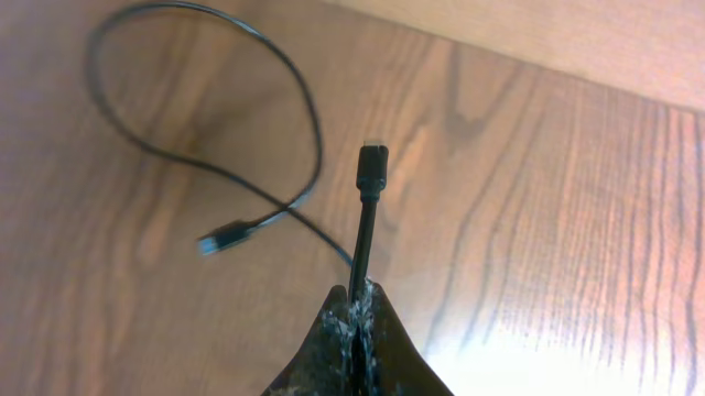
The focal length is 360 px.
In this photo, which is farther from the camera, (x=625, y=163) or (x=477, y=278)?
(x=625, y=163)

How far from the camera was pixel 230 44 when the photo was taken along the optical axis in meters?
0.33

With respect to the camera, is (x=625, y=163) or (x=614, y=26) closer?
(x=614, y=26)

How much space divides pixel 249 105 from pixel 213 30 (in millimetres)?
85

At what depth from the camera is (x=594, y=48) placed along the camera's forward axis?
11.58 inches

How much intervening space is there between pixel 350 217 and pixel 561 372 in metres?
0.20

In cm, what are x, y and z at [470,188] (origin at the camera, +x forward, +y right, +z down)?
(30.3, 10.3, -0.7)

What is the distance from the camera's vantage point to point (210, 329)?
276 mm

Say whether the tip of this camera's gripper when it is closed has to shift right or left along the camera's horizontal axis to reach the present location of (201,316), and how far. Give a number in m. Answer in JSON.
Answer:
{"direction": "left", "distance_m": 0.115}

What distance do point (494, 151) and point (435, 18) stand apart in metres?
0.13

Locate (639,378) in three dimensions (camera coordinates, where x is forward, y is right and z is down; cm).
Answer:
(27.4, 22.4, 14.1)

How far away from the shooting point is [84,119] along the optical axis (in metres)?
0.31

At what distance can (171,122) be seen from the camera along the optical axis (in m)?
0.31

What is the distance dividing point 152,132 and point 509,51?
12.87 inches

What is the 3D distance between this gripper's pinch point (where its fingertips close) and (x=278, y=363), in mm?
207

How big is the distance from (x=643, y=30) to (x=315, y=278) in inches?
12.32

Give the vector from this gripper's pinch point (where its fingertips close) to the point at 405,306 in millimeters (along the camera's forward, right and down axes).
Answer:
(187, 45, 52)

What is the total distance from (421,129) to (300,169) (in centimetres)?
11.1

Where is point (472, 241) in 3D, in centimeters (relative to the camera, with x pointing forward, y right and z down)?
(29.4, 10.1, 3.7)

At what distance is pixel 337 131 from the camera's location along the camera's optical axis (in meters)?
0.31

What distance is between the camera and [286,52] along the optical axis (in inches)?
12.87

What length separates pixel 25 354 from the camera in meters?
0.27

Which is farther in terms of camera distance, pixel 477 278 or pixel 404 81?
pixel 404 81

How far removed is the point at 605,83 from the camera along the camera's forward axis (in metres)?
0.33

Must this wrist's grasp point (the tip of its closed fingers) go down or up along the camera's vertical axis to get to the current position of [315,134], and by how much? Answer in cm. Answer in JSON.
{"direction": "up", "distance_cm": 8.8}
